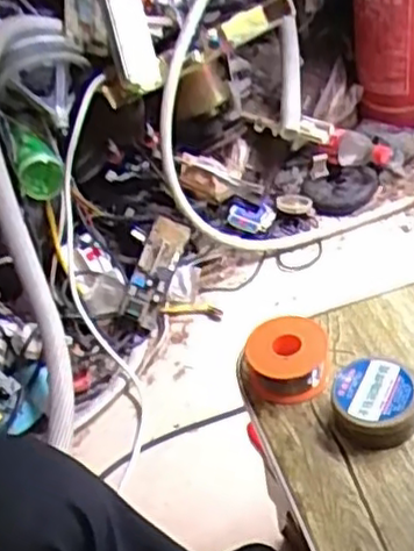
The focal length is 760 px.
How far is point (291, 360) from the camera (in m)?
0.489
